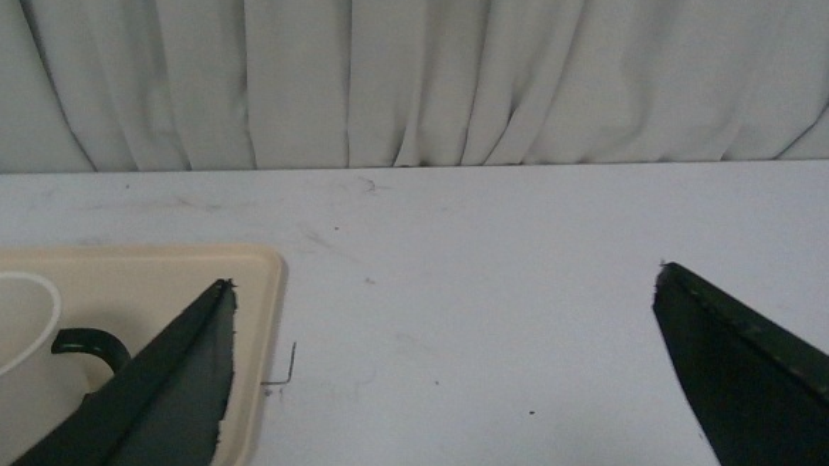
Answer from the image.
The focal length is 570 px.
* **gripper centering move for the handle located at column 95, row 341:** 7 in to the left, 7 in down.
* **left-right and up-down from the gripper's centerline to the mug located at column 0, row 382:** 8 in to the left, 7 in down.
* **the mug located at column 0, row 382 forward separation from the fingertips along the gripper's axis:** 5 in.
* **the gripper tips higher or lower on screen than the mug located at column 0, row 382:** Higher.
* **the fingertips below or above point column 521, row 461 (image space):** Above.
